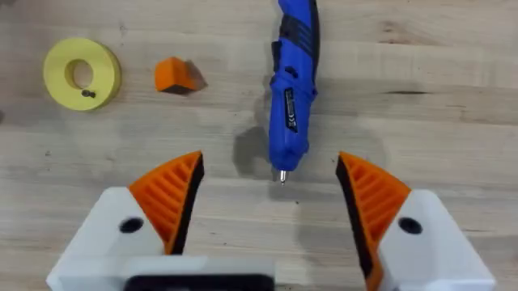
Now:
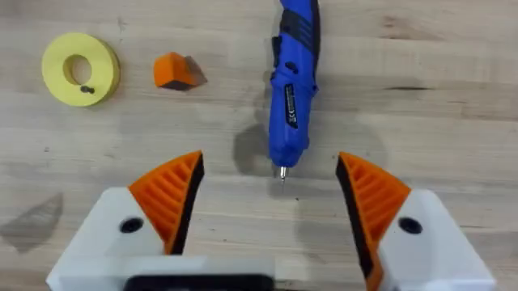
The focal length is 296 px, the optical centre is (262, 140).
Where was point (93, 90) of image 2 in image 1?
[94, 95]
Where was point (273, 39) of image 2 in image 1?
[273, 44]
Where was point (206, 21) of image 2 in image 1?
[207, 26]
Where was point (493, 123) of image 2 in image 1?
[491, 127]
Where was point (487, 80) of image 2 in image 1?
[485, 84]
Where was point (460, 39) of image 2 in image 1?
[458, 43]
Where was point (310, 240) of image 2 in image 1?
[310, 244]
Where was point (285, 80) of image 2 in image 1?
[285, 84]
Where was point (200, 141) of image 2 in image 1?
[200, 144]
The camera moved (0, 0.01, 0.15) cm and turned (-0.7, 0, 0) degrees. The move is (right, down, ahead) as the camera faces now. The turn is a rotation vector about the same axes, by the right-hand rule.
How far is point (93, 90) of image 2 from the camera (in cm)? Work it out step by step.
Match in image 1: (94, 95)
Lens distortion: small
Without the rotation = (94, 95) rotated by (0.7, 0, 0) degrees = (94, 91)
Disparity in x = 94 − 93 = 1 px, too small to triangulate
Depth ≈ 36.2 cm
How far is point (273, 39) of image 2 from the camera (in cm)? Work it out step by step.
Match in image 1: (273, 44)
Lens distortion: small
Without the rotation = (273, 44) rotated by (0.7, 0, 0) degrees = (273, 40)
Disparity in y = 40 − 39 = 1 px, too small to triangulate
Depth ≈ 33.9 cm
